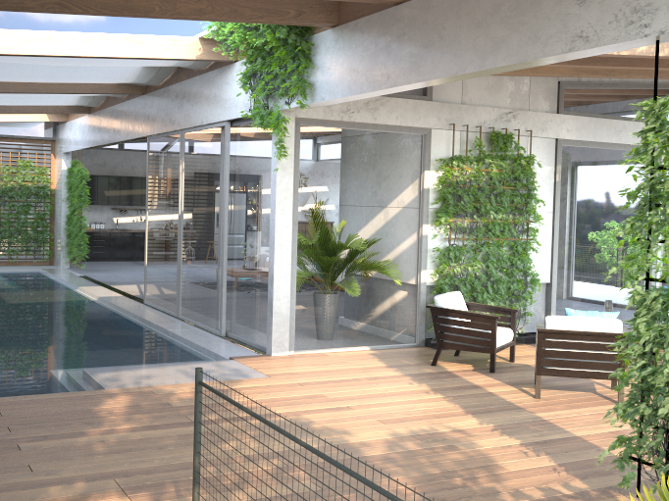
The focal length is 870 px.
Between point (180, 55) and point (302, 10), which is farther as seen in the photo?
point (180, 55)

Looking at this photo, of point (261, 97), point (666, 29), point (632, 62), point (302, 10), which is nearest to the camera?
point (666, 29)

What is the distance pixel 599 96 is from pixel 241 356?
606cm

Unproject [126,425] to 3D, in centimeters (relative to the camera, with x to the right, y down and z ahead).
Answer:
(-156, 131, 655)

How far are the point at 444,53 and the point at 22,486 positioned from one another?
13.9 ft

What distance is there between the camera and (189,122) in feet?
40.1

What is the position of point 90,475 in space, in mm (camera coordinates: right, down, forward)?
(-1494, 1377, 5388)

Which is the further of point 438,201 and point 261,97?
point 438,201

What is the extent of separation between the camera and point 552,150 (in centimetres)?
1139

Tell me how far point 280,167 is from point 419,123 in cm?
219

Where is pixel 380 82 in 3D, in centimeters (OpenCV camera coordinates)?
(40, -146, 756)

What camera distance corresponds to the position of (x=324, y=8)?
8215 mm

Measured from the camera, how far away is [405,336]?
34.5 feet

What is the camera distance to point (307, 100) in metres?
8.65

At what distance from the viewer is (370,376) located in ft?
28.4

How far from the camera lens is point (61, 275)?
62.5 ft

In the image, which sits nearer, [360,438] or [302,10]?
[360,438]

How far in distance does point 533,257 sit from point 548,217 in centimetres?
58

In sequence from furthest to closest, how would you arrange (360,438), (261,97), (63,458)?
1. (261,97)
2. (360,438)
3. (63,458)

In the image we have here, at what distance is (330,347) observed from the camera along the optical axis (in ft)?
33.0

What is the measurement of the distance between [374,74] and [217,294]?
4.57m

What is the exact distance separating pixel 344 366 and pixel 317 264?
52.2 inches

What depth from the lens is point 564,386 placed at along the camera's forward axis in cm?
841
